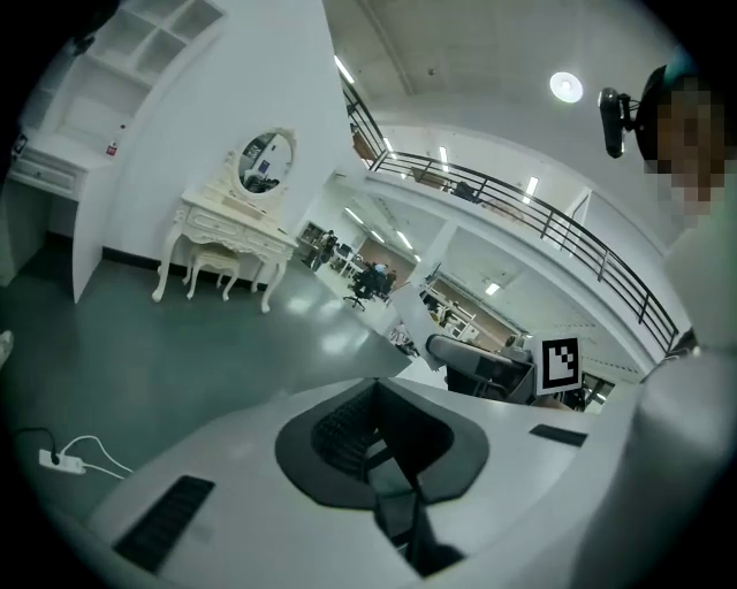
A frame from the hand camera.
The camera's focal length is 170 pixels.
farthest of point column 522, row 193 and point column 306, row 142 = point column 522, row 193
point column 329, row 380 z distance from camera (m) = 1.36
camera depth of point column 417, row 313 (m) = 0.21
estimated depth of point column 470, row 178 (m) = 2.87
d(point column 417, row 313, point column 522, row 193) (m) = 3.87
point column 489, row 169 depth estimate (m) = 4.03
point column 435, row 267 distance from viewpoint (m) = 2.82
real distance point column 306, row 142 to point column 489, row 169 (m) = 5.54
